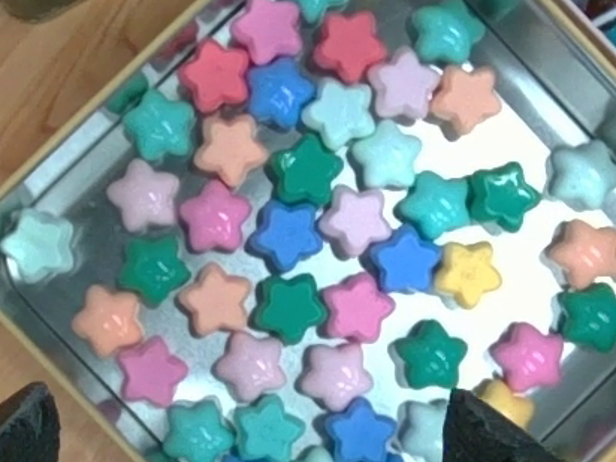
**At what distance from the camera does the spot at [455, 30] appear? A rough figure will do. Don't use digits.**
Thirty-three centimetres

**what depth is the spot at [141, 379] at
A rough figure will do. Don't use digits.**
Thirty-two centimetres

**What distance separates the spot at [519, 105] from the camera? A rough figure will do. Don't use digits.**
Thirty-four centimetres

**Can you tell how far the spot at [316, 69] is from the camera? A rough figure will do. Don't use digits.**
Thirty-three centimetres

**how far between the spot at [141, 379] and the spot at [316, 69]
A rough figure will do. Don't use digits.**
Twelve centimetres

